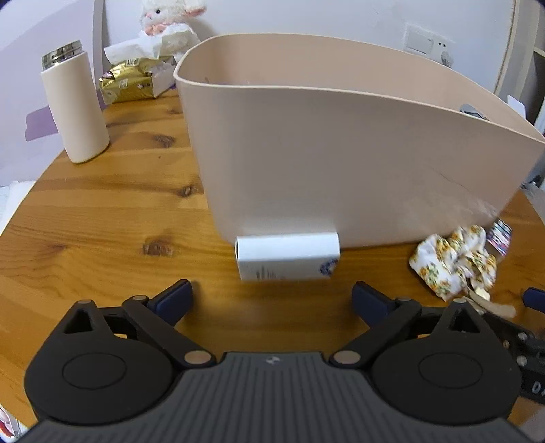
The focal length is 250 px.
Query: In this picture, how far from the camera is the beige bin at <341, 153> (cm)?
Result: About 10.2 cm
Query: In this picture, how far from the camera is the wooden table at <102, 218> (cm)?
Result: About 19.2 cm
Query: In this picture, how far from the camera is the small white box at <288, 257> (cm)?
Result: About 14.0 cm
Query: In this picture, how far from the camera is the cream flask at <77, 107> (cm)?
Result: About 20.4 cm
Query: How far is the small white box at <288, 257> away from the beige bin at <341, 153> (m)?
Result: About 0.065 m
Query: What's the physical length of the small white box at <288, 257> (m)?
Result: About 0.059 m
